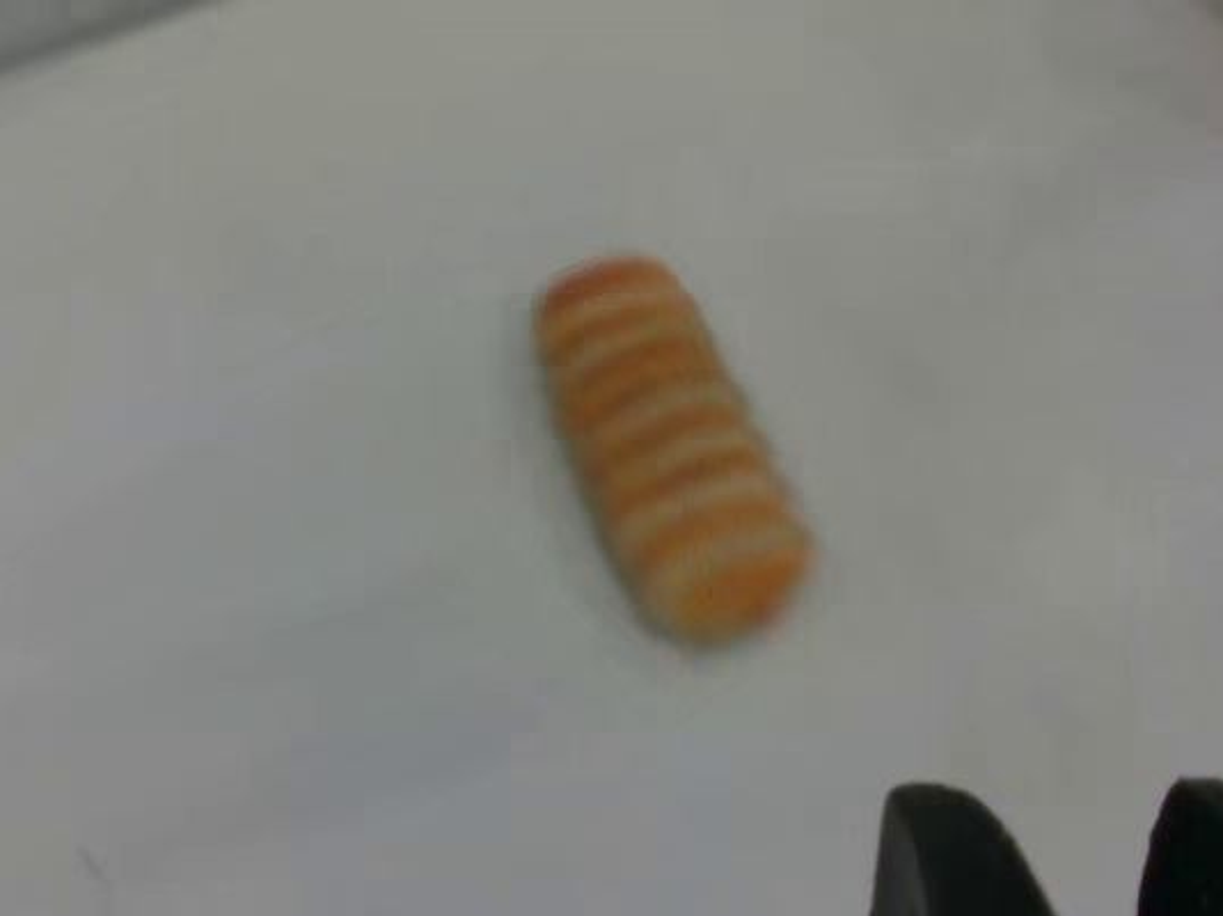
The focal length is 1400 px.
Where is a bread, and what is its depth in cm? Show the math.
Position in the image: (706, 537)
Edges: (586, 486), (745, 406)
Apparent span = √((745 − 586)² + (486 − 406)²) = 178 px
Real span ≈ 6.0 cm
Depth = focal length × real span ÷ apparent span = 1400 × 6.0 ÷ 178 = 47.2 cm
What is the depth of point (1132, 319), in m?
0.513
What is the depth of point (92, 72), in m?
0.640
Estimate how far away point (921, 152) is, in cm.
56.1
